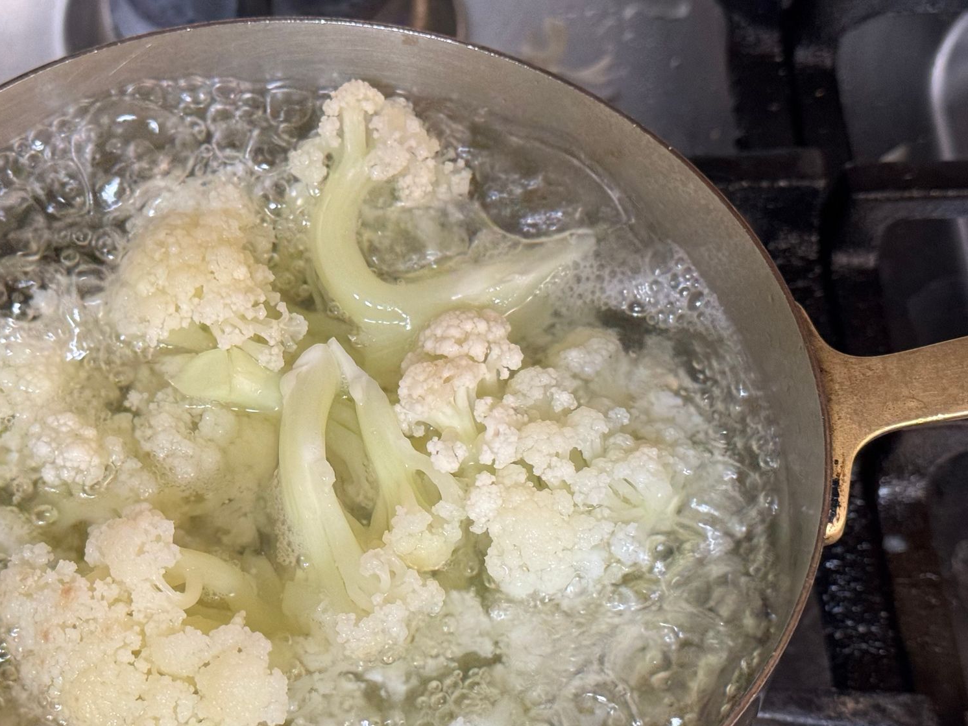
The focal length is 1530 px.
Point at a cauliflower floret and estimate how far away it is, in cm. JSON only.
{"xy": [414, 178], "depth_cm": 28.0}
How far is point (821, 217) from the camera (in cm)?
30.8
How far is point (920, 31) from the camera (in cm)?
35.5
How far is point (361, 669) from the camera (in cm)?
25.5
